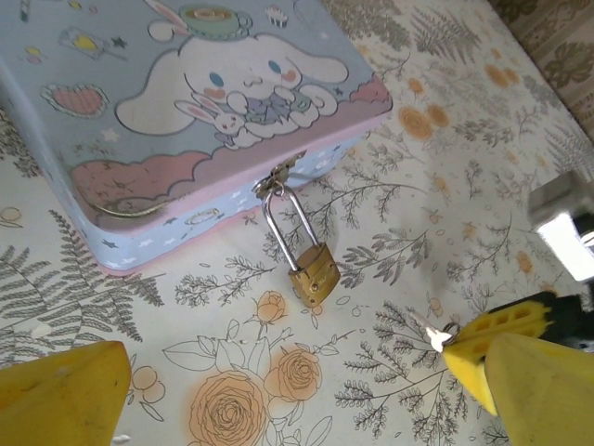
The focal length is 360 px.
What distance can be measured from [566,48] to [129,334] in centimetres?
70.8

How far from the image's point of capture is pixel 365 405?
0.206 m

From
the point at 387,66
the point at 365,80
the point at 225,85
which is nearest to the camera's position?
the point at 225,85

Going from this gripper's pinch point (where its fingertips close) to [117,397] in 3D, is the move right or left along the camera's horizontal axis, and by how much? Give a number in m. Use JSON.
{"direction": "left", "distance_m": 0.047}

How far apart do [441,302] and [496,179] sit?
6.82 inches

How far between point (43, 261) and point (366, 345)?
0.588 feet

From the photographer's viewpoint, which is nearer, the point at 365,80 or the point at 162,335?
the point at 162,335

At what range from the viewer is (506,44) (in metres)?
0.534

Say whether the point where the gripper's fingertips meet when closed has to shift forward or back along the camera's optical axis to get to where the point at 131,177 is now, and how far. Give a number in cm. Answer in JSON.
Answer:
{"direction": "forward", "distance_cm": 3.0}

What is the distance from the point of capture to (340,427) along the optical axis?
0.638ft

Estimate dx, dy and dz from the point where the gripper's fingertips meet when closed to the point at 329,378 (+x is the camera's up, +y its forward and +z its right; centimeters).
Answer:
(-5.3, 11.0, 1.4)

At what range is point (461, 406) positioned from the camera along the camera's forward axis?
0.234m

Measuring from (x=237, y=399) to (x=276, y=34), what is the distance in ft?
0.618

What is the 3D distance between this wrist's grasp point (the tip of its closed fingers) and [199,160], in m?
0.084

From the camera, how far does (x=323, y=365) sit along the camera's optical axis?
20.5 cm

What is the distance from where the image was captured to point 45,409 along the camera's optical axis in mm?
65

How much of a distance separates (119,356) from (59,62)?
0.359 ft

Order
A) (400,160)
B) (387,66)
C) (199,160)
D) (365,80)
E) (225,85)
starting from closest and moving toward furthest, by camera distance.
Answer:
(199,160)
(225,85)
(365,80)
(400,160)
(387,66)

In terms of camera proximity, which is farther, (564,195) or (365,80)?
(365,80)

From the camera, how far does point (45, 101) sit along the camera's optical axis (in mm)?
122

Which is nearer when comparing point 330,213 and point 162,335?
point 162,335

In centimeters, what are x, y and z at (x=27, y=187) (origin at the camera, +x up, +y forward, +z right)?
(1.8, 17.7, -13.5)

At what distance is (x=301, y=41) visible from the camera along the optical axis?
7.78 inches

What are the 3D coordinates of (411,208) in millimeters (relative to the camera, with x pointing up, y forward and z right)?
(12, 291, 90)

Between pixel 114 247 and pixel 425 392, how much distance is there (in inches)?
7.83

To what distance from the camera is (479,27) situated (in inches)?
20.31

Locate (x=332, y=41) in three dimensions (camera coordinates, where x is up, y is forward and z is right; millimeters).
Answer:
(107, 211, 19)
